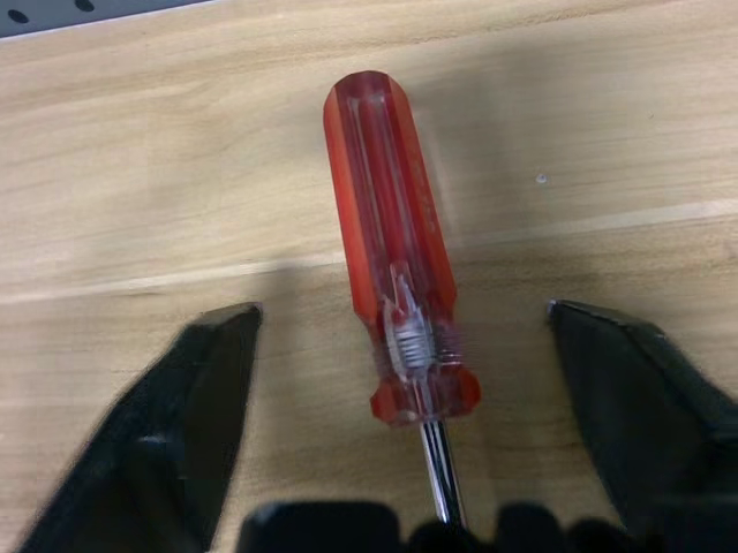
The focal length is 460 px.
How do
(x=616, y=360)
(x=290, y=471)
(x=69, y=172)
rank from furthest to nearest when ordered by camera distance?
(x=69, y=172), (x=290, y=471), (x=616, y=360)

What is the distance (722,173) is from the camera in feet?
0.378

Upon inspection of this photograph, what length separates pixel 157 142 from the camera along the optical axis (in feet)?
0.484

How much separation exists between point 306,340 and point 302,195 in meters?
0.043

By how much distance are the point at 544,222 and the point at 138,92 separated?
14.0 cm

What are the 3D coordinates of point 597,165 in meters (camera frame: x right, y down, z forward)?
(0.062, -0.030, 0.121)

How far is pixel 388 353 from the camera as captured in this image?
0.320 ft

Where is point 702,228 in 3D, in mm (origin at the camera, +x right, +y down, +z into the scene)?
(83, -12, 111)

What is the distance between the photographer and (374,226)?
0.345 feet

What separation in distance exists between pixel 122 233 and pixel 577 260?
13.0cm

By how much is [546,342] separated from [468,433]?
0.028 m

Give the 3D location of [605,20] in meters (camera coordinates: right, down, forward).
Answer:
(0.072, -0.079, 0.136)

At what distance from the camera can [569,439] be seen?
3.89 inches

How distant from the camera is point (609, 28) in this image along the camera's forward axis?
13.5 centimetres

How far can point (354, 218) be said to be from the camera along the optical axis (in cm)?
10.8

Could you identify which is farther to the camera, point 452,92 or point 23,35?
point 23,35

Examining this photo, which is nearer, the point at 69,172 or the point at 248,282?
the point at 248,282

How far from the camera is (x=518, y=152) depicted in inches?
4.95

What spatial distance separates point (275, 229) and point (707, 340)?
4.37 inches

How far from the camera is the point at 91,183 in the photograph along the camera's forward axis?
0.146 m

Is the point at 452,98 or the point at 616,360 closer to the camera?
the point at 616,360

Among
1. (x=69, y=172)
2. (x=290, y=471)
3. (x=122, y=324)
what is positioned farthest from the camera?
(x=69, y=172)

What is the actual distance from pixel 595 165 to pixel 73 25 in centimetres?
18.6
